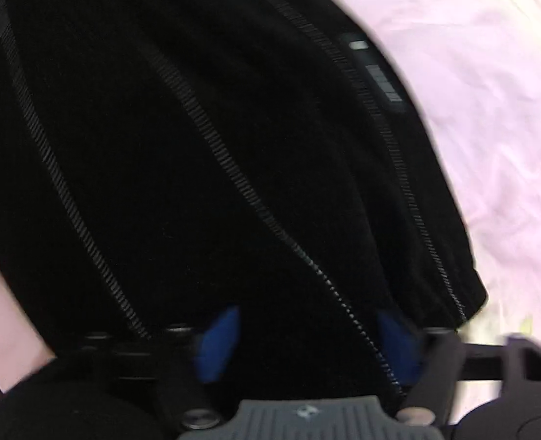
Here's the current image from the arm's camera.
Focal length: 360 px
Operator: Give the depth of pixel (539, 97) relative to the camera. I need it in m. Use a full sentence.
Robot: The range from the camera to pixel (539, 97) is 0.271 m.
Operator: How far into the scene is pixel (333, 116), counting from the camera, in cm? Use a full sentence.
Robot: In this image, the depth of pixel (333, 116) is roughly 21.7 cm.
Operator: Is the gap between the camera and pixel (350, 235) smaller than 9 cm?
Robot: No
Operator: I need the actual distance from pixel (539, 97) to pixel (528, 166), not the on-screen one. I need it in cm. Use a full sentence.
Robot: Measured point to point, pixel (539, 97) and pixel (528, 166) are 7.9 cm apart.
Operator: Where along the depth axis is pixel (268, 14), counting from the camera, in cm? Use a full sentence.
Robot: The distance between the lens and pixel (268, 14) is 21.7 cm.
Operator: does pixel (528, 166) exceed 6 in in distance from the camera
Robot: Yes
